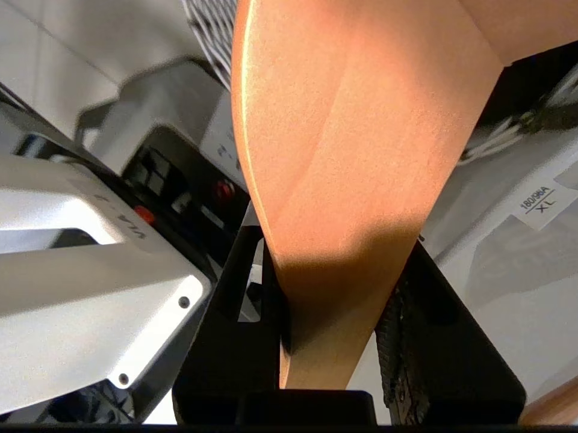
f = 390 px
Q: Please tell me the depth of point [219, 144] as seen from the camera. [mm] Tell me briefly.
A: Looks like 489mm.
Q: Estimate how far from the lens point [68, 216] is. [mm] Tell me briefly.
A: Approximately 336mm.
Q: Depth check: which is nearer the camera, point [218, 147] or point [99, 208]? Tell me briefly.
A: Going with point [99, 208].
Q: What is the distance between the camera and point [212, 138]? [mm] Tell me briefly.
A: 490mm.
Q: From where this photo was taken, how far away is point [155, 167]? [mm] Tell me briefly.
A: 553mm from the camera.
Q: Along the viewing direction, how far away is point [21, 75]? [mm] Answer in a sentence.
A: Its depth is about 1016mm.
